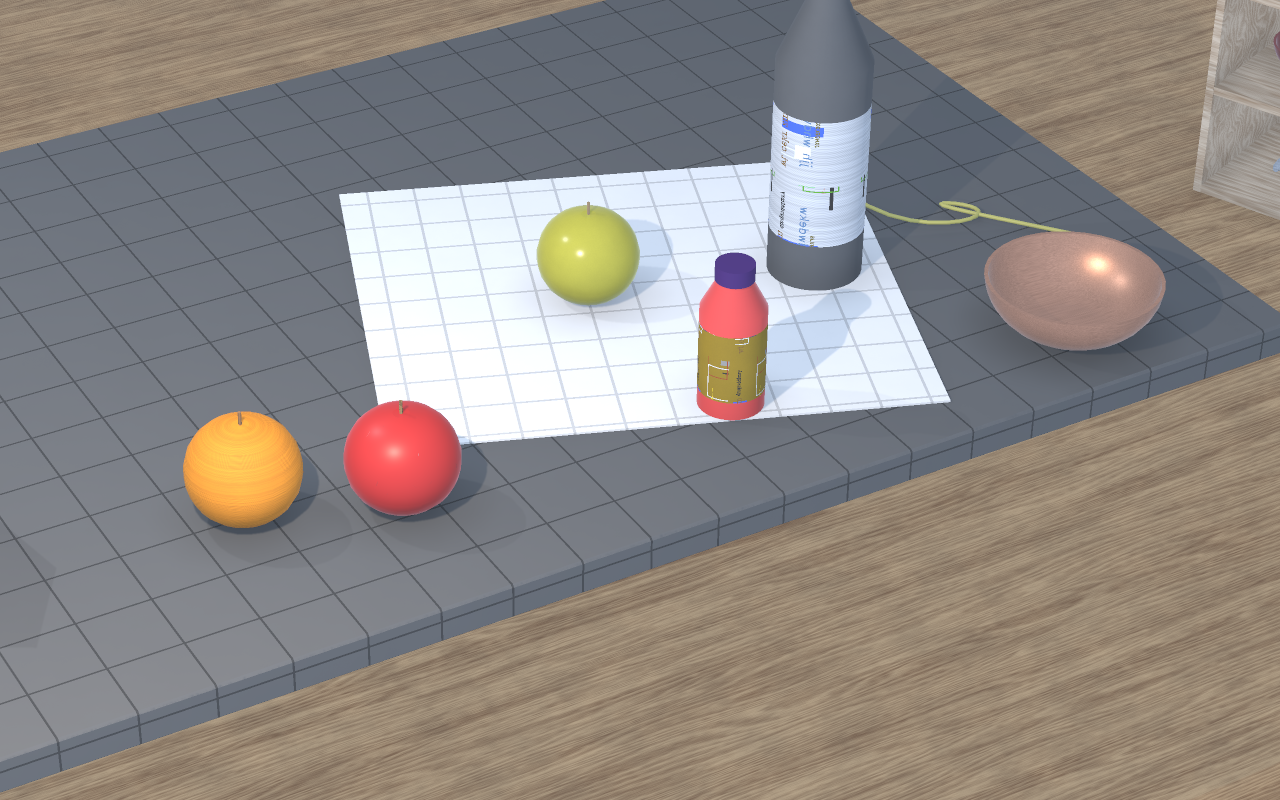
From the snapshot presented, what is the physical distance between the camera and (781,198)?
243.6 centimetres

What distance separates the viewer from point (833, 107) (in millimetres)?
2376

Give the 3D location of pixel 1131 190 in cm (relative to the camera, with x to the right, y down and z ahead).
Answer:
(63.5, -27.1, 404.2)

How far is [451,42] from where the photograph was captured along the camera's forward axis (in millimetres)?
2814

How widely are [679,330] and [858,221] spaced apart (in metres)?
0.17

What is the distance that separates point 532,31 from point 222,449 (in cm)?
79.8

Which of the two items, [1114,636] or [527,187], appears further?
[1114,636]

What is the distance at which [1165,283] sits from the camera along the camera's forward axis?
239.9cm

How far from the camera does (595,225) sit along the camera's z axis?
240.4 cm

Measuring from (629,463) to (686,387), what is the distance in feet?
0.35

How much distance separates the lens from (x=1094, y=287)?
2458 millimetres

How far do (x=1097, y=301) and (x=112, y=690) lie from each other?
856mm

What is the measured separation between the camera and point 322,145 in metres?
2.65

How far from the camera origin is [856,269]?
2.48 meters

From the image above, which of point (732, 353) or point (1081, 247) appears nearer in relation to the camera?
point (732, 353)

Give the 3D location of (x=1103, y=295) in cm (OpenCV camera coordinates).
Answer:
(36.4, -8.2, 245.3)

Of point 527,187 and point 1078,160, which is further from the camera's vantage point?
point 1078,160
